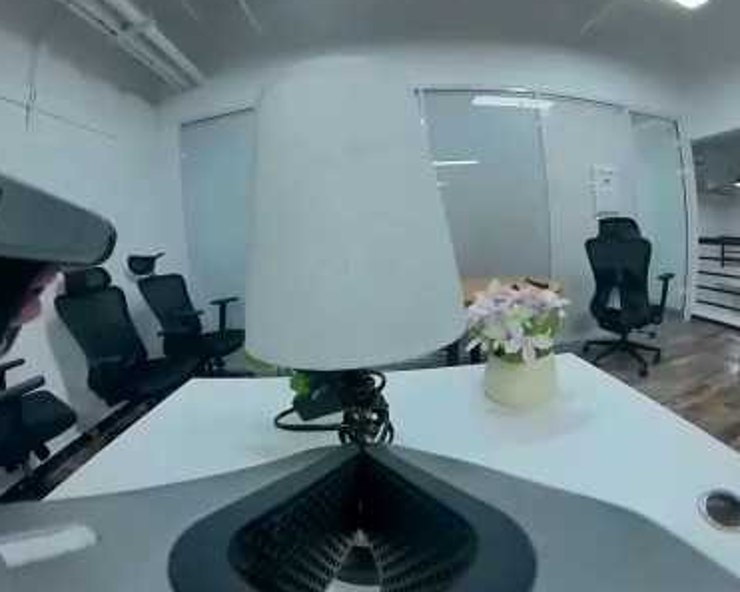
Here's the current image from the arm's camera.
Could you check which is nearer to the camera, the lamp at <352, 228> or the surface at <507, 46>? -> The lamp at <352, 228>
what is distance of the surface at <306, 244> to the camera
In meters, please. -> 0.15 m
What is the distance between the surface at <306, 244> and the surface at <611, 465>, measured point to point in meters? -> 0.41 m
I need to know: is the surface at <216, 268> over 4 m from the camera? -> No
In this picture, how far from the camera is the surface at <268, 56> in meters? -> 2.11 m
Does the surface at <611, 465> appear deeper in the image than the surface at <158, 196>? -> No
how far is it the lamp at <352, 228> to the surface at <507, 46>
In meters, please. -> 3.00 m
